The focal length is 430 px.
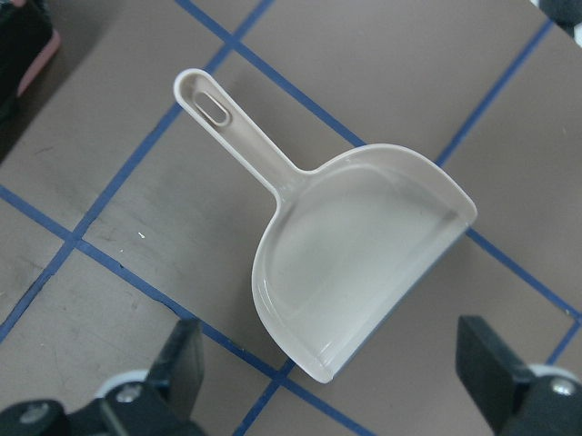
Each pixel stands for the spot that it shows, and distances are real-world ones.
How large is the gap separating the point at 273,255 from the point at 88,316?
182mm

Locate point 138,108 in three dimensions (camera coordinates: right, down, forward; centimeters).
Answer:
(-14.9, -10.2, 39.7)

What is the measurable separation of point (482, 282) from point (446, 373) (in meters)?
0.103

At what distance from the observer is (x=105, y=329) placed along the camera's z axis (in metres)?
0.401

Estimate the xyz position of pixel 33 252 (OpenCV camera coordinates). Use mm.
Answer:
(-244, 33, 390)

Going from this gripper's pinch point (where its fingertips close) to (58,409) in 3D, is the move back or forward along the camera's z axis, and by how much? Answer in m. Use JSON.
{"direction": "back", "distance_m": 0.068}

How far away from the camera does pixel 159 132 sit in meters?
0.401

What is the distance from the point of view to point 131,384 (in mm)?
98

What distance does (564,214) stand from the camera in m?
0.456

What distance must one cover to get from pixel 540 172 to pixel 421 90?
0.514 feet

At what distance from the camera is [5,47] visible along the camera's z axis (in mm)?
325

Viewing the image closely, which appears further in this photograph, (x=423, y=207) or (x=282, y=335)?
(x=423, y=207)

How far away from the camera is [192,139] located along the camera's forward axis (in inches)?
15.93

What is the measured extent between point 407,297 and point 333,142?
0.578 ft

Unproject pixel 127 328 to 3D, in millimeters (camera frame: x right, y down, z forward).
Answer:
(-162, 106, 404)

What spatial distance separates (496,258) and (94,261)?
404 millimetres

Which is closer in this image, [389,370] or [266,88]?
[266,88]

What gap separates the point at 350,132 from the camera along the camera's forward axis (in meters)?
0.424

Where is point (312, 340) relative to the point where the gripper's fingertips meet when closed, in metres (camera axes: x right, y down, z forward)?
(0.002, 0.083, 0.262)

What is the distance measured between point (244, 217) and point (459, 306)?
0.243 m

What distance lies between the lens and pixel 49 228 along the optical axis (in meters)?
0.391

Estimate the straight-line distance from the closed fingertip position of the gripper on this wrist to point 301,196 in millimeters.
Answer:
267

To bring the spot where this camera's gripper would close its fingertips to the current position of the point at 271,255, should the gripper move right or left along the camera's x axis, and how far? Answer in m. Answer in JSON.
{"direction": "left", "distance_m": 0.038}

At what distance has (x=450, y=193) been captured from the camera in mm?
428
